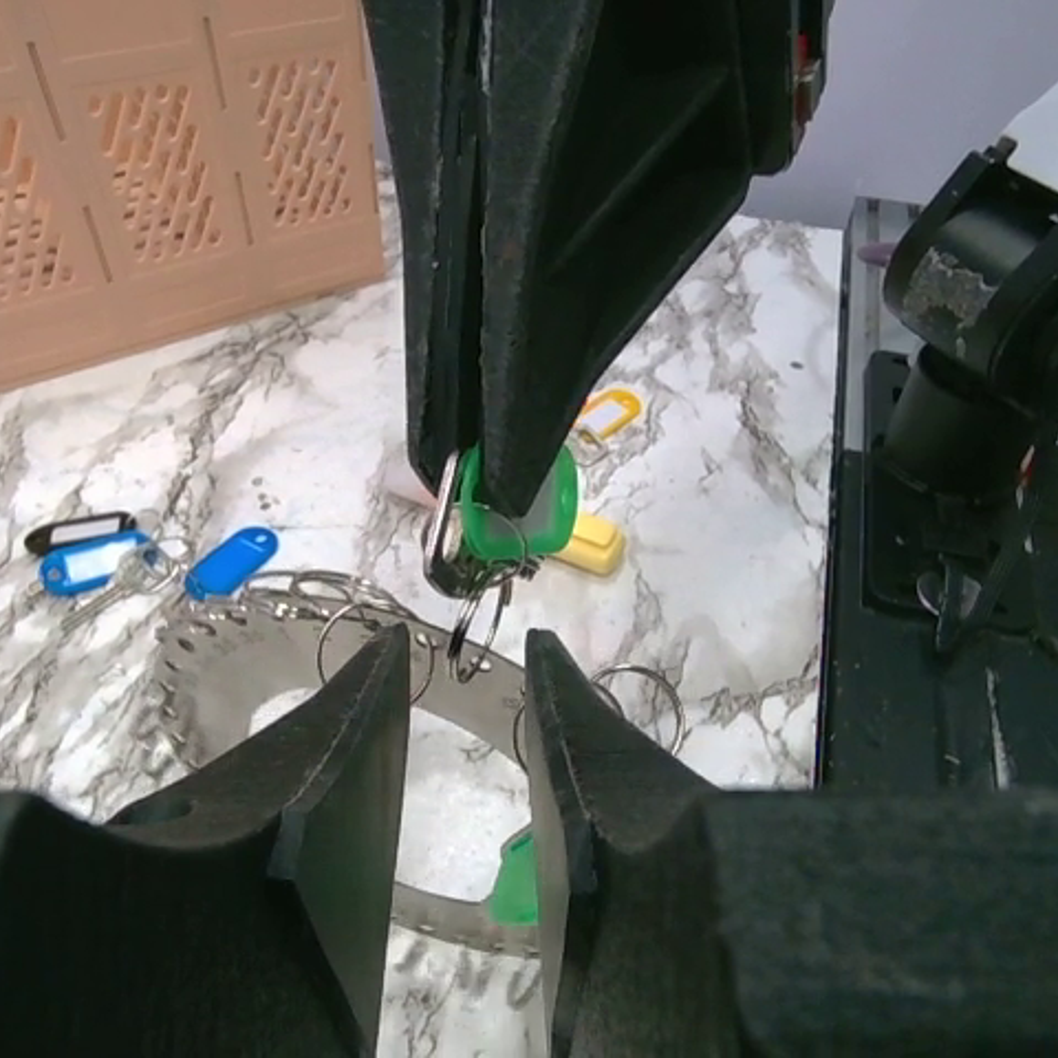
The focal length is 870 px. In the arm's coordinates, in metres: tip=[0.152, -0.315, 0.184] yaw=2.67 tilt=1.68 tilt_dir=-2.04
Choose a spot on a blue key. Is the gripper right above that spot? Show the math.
Blue key: pixel (245, 552)
Spot straight below the gripper: (479, 994)
Gap right in the picture: about -0.109 m
Gap up in the picture: about 0.181 m
Picture right, in the arm's axes = (cos(yaw), sin(yaw)) = (cos(2.67), sin(2.67)) = (-0.891, 0.454)
Picture up, in the arm's axes = (-sin(yaw), cos(yaw)) = (-0.454, -0.891)
Move = gap right * picture right + gap up * picture up = -0.109 * (-0.891, 0.454) + 0.181 * (-0.454, -0.891) = (0.015, -0.211) m
Target = tip + move = (0.152, -0.315) + (0.015, -0.211) = (0.167, -0.526) m
Distance to move = sqrt(0.015^2 + (-0.211)^2) = 0.212 m
Lined up (within 0.02 m)? 0.212 >= 0.02, so no
